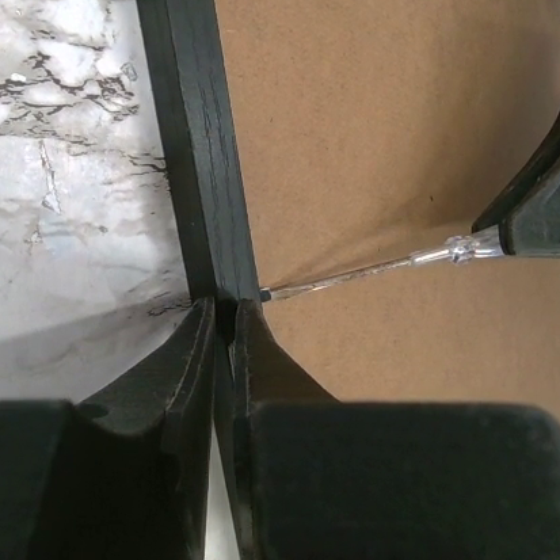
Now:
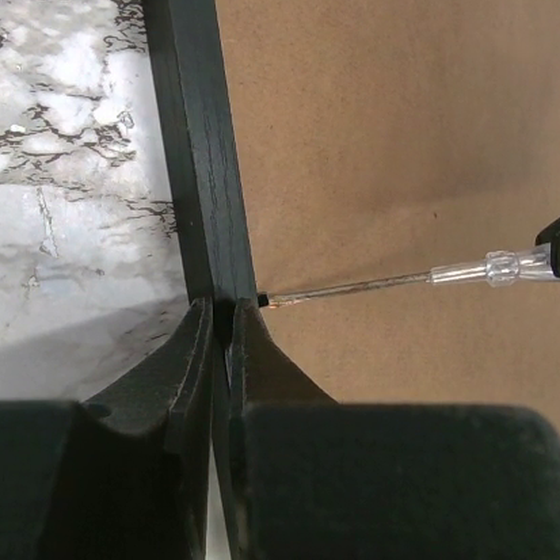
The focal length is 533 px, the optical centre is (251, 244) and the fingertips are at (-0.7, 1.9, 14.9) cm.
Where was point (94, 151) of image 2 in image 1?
[96, 103]
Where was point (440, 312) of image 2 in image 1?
[434, 293]
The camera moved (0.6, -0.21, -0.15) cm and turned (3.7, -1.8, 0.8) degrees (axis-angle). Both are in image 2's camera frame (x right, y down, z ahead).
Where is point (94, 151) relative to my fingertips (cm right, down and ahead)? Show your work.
Same point in image 1: (96, 103)
Lens distortion: small
Corrected for the turn = (96, 103) rotated by (-3.7, 1.8, -0.8) degrees = (114, 142)
Disparity in x = 114 - 94 = 20 px
Pixels from centre = 114 - 251 = -137 px
Depth = (focal length * move right - pixels from centre * move ahead) / disparity = (533 * 0.6 - (-137) * (-0.15)) / 20 = (319.8 - 20.55) / 20 = 299.25 / 20 = 15.0 cm
Right of the camera = (x - centre x) * depth / focal length = (94 - 251) * 15.0 / 533 = -4.4 cm
Down from the camera = (y - centre y) * depth / focal length = (151 - 244) * 15.0 / 533 = -2.6 cm
Offset = (right, down, depth) - fingertips = (-4.4, -2.6, 15.0) - (-0.7, 1.9, 14.9) = (-3.7, -4.5, 0.1) cm
Is that point where the fingertips would close? no
